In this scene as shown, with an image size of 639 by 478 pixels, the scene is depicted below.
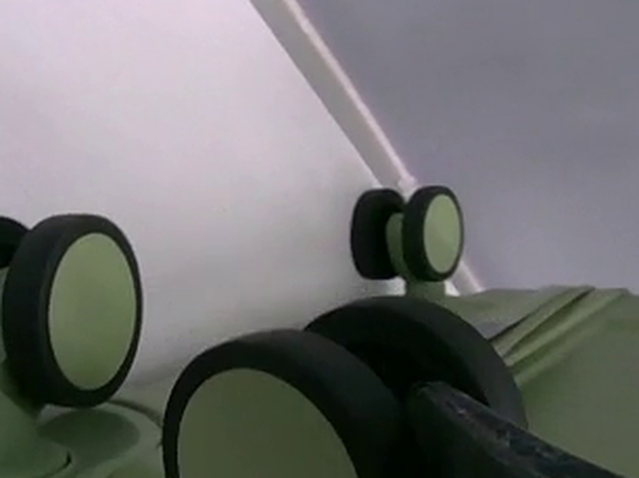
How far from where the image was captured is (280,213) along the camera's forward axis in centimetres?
40.8

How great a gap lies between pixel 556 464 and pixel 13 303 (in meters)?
0.148

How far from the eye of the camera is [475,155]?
0.543 metres

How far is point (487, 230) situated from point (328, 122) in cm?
22.1

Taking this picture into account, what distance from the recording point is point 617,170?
0.532 meters

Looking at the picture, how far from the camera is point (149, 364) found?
318 mm

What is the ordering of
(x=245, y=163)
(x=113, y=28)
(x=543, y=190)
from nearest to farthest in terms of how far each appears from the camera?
(x=113, y=28) < (x=245, y=163) < (x=543, y=190)

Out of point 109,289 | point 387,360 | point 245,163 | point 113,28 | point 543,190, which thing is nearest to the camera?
point 387,360

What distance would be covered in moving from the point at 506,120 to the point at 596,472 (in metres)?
0.422

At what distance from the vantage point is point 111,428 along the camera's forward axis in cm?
21.6

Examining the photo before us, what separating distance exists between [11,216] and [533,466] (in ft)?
0.665

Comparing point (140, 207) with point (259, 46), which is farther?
point (259, 46)

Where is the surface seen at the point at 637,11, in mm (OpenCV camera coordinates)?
(146, -105, 408)

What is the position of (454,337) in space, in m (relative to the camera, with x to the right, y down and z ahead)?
(0.024, 0.018, 0.151)

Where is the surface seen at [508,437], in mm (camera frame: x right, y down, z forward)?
(25, 27, 111)

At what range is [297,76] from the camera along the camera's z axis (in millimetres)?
418

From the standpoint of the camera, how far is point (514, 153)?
53.4 cm

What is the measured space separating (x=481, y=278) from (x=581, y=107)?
0.239 meters

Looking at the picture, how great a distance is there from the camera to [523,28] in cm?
43.2

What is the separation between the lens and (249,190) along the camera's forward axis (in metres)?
0.383

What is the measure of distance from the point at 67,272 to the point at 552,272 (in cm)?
51.3

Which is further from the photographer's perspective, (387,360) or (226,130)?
(226,130)
